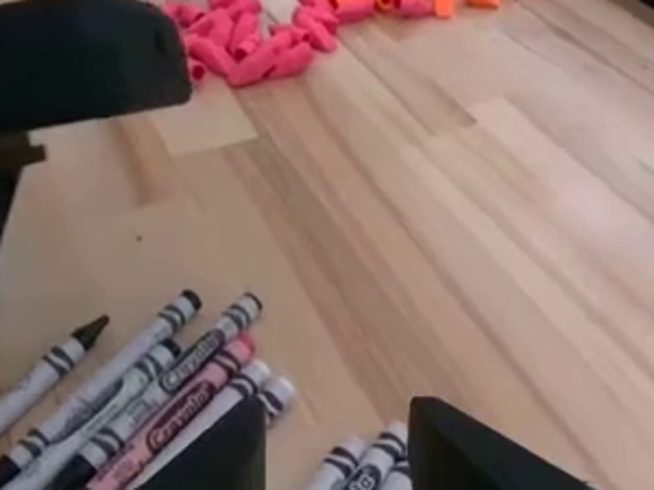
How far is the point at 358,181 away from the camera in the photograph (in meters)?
0.301

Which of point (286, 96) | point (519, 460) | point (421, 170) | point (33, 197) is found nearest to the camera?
point (519, 460)

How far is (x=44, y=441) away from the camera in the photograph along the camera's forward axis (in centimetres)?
19.8

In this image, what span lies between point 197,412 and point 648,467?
0.443ft

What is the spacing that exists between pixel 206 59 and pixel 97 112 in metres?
0.212

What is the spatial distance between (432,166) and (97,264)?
146mm

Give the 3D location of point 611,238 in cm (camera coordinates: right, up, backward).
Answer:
(10.9, 0.2, -28.3)

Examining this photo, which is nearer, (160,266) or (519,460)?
(519,460)

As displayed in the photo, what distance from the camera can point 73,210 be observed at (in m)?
0.281

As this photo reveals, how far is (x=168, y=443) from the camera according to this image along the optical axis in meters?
0.203

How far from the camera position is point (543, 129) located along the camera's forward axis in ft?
1.098

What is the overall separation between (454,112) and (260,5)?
13.7cm

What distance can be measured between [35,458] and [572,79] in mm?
303

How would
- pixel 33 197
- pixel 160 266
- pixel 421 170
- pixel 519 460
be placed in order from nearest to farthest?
1. pixel 519 460
2. pixel 160 266
3. pixel 33 197
4. pixel 421 170

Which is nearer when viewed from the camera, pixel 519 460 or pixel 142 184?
pixel 519 460

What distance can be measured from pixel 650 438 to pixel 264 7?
0.301 m

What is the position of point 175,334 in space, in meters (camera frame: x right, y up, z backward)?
(-0.052, -0.030, -0.236)

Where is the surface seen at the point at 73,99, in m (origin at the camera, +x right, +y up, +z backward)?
(-0.055, 0.031, -0.151)

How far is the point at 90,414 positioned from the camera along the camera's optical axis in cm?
20.6

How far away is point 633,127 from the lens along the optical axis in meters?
0.339

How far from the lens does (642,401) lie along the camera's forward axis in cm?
22.7

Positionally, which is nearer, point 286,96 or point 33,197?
point 33,197

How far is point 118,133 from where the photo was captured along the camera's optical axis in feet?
1.046
